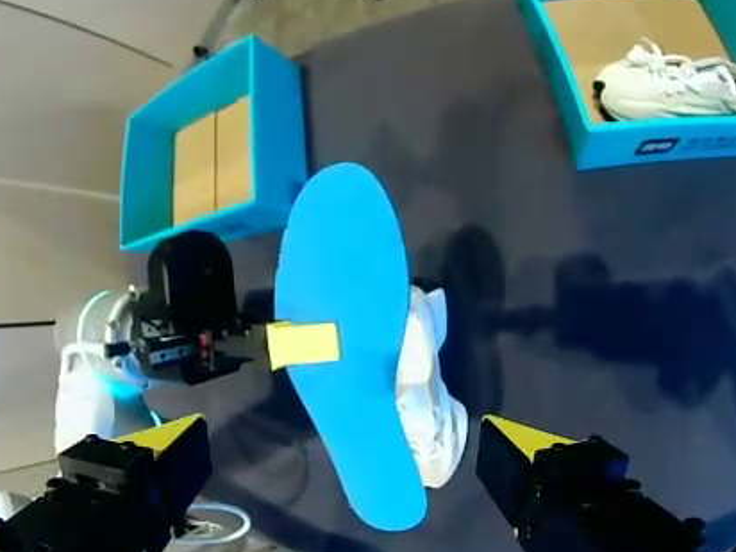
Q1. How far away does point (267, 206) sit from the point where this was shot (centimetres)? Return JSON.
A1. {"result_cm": 49.7}

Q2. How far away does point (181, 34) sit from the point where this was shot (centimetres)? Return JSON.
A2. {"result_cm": 164.3}

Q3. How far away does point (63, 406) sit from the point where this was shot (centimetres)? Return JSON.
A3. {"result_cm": 28.3}

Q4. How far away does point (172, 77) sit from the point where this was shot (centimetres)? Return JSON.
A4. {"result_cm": 173.6}

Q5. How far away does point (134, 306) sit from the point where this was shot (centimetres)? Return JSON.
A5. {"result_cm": 27.5}

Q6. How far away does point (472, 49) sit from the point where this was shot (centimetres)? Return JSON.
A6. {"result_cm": 49.5}

